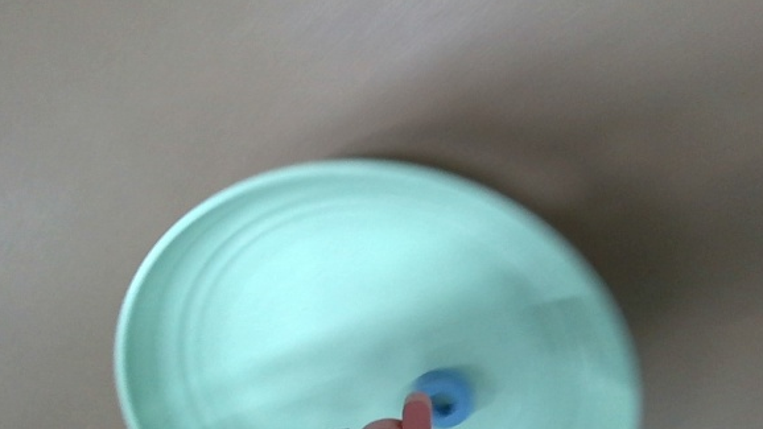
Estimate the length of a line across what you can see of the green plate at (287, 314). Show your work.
True size ≈ 18.2 cm
Edges: (116, 339), (627, 337)
Apparent size = √((627 − 116)² + (339 − 337)²) = 511 px
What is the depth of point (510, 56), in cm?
16.5
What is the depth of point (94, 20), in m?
0.173
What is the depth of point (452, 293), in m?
0.193
